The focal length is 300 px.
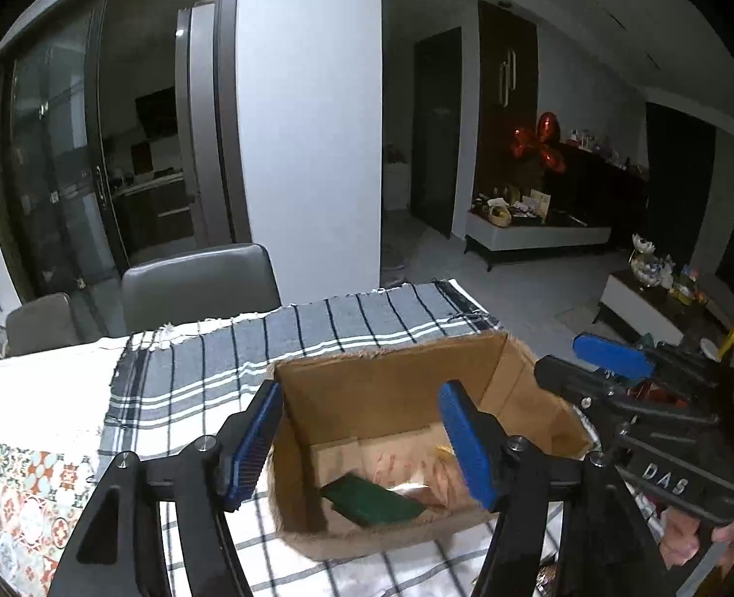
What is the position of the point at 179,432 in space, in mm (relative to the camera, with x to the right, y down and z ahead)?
(-255, 180, 319)

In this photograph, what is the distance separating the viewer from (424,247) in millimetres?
2589

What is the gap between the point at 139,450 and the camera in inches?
11.06

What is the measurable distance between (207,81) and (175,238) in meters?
2.300

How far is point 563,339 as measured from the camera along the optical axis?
1.553 metres

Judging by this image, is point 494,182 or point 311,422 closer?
point 311,422

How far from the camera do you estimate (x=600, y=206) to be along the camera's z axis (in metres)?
2.446

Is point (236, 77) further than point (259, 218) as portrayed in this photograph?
No

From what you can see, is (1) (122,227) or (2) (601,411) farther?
(1) (122,227)

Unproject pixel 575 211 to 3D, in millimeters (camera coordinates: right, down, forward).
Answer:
(2102, -892, 2400)

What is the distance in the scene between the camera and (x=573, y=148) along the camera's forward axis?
207.4 cm

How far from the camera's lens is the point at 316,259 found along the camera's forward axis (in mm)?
1377

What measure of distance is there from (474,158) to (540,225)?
2.553 feet

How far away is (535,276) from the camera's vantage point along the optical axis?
2192 mm

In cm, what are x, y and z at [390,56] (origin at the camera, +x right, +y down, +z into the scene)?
(27.5, -273.2, 256.1)

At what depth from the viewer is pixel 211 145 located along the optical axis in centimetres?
103.4

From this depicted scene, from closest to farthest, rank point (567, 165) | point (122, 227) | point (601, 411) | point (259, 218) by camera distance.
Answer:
point (601, 411)
point (259, 218)
point (567, 165)
point (122, 227)

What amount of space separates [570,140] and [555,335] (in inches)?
77.45

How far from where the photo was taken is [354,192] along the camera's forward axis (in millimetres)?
1257

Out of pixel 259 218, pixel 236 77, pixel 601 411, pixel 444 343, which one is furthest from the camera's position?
pixel 259 218

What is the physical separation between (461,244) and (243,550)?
274.4 cm

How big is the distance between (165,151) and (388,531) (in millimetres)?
3776
